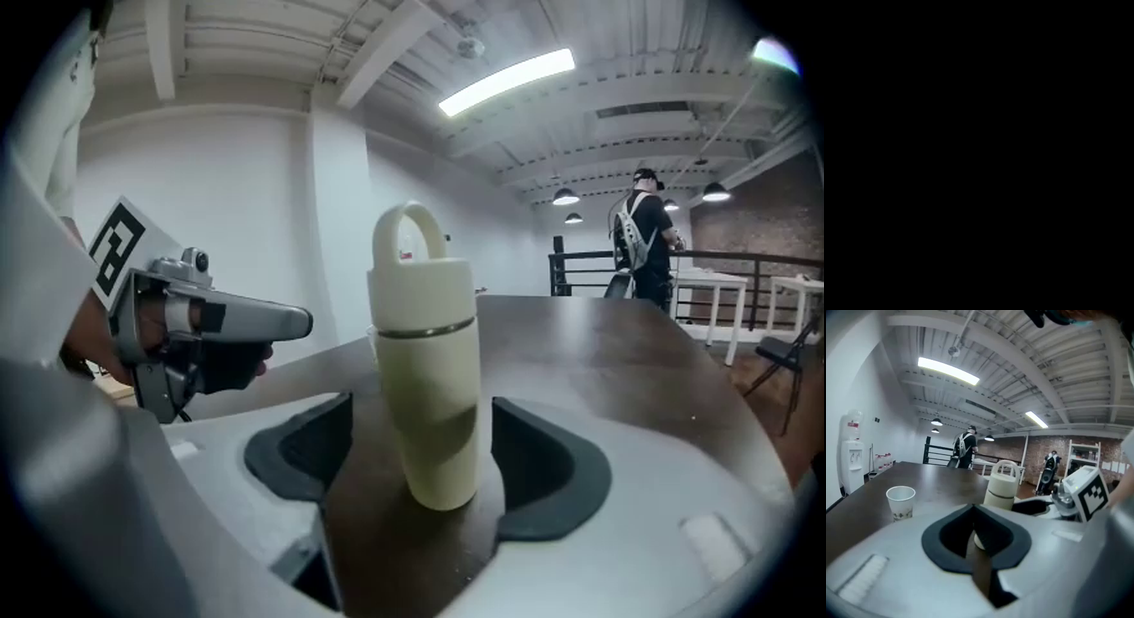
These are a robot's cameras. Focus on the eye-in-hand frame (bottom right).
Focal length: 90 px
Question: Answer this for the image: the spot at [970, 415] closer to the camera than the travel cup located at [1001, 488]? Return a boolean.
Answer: False

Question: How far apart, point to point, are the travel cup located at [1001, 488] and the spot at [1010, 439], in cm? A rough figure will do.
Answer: 523 centimetres.

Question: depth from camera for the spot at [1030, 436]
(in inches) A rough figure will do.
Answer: 157 inches.

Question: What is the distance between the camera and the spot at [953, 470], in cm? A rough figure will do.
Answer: 88 centimetres.

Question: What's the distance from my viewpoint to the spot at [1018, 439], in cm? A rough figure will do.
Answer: 447 centimetres.

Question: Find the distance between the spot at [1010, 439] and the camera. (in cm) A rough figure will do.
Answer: 489 centimetres.

